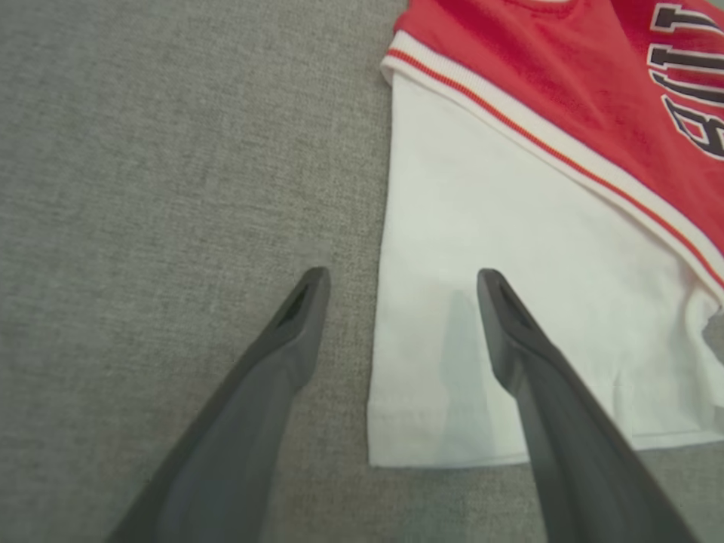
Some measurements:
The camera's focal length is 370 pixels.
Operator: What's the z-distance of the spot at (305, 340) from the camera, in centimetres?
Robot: 8.3 centimetres
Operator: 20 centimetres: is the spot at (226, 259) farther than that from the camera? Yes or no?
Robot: no
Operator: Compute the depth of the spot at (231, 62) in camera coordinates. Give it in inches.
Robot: 4.4 inches
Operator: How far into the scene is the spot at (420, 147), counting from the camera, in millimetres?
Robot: 117 millimetres
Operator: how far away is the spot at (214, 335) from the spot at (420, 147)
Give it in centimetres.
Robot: 8.2 centimetres
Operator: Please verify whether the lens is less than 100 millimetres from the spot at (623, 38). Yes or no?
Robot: no
